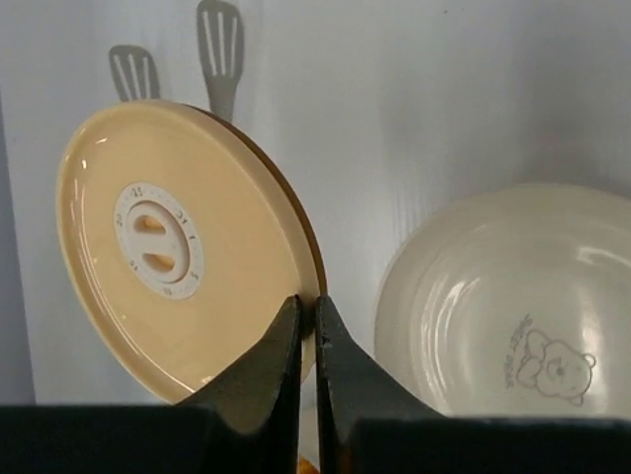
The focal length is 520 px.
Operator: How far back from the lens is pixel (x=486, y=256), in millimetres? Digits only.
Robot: 290
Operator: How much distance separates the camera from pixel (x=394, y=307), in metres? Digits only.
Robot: 0.322
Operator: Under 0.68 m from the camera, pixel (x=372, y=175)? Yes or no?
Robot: yes
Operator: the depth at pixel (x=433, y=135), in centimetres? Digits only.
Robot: 31.0
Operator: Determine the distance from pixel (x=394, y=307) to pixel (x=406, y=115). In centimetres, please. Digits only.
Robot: 11.9
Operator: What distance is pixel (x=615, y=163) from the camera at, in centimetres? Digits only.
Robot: 25.0
